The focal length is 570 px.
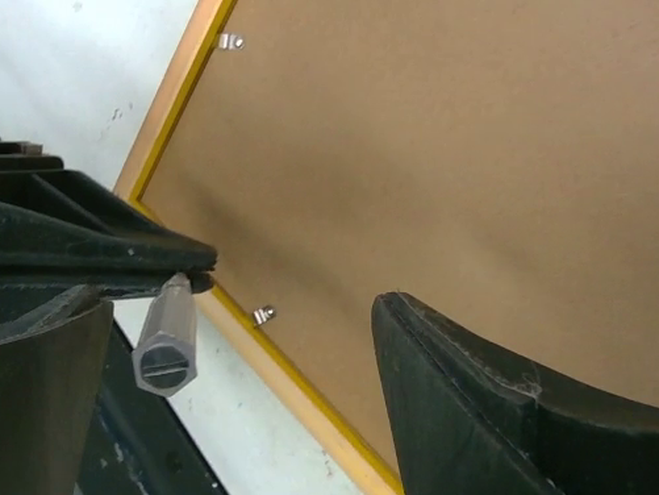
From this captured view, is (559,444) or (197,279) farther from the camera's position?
(197,279)

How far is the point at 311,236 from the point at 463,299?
0.262ft

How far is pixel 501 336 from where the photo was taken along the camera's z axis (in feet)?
0.828

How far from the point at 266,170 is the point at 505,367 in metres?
0.222

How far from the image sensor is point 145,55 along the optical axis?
1.113 feet

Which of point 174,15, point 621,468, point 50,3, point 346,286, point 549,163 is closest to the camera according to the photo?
point 621,468

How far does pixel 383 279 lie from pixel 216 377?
0.440ft

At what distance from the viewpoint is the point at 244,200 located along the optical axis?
0.309m

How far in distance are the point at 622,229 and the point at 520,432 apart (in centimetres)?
17.3

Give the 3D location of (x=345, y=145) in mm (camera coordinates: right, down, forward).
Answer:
(7, -49, 275)

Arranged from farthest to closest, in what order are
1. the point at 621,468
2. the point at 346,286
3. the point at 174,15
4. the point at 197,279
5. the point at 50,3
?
the point at 50,3 → the point at 174,15 → the point at 346,286 → the point at 197,279 → the point at 621,468

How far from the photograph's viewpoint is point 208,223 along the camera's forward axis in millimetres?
325

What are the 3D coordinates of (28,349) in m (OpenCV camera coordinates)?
(-0.052, 0.018, 0.092)

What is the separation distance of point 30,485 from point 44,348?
0.023 m

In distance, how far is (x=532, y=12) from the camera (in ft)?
0.747

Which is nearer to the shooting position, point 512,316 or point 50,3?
point 512,316

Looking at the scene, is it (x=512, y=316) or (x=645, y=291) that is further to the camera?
(x=512, y=316)

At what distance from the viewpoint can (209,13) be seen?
297mm

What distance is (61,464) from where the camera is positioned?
0.109 m

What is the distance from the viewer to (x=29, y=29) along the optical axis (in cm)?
39.2

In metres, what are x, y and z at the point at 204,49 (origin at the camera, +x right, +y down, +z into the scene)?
(-0.069, -0.109, 0.306)

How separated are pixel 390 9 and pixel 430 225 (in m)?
0.097

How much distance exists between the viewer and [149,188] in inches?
13.59
